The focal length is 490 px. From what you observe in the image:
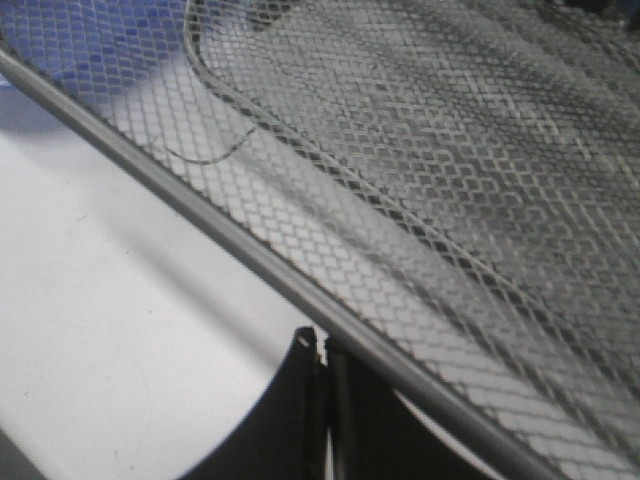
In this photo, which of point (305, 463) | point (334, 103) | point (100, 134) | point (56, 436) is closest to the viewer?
point (305, 463)

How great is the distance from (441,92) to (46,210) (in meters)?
0.17

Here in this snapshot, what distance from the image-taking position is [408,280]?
0.19 metres

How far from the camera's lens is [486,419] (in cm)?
9.5

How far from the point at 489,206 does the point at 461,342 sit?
0.184 feet

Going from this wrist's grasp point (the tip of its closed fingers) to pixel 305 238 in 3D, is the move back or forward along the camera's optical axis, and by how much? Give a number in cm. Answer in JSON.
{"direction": "forward", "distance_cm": 7.2}

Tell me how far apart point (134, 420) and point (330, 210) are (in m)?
0.10

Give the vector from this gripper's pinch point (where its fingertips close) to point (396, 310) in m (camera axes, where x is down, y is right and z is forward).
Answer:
(-0.002, 0.026, 0.064)

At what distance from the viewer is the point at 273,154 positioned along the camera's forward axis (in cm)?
20.8

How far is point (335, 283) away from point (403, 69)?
11.0 centimetres

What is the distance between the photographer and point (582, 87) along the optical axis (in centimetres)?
22.2

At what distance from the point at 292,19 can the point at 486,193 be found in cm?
12.5

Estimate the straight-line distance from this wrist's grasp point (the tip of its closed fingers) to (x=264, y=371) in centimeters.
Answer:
5.8

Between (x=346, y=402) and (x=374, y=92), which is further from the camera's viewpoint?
(x=374, y=92)

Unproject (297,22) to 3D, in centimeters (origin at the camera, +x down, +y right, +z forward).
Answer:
(-10.0, -1.3, 23.8)

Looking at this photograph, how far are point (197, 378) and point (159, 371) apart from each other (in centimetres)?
1.3

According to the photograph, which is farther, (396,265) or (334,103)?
(334,103)

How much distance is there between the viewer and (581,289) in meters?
0.18

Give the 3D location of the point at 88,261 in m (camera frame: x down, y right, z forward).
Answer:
(0.012, -0.087, 0.182)

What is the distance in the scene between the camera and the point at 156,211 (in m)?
0.19

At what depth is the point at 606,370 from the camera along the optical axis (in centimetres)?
17.3

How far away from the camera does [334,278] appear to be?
18.5 cm

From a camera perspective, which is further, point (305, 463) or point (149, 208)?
point (149, 208)

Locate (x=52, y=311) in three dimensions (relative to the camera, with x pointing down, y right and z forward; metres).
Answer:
(0.029, -0.095, 0.174)

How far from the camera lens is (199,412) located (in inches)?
6.40

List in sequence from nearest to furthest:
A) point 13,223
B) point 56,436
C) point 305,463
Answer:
point 305,463 < point 56,436 < point 13,223

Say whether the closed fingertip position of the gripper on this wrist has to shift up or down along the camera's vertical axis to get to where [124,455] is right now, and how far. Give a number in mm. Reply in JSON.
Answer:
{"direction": "down", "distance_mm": 40}
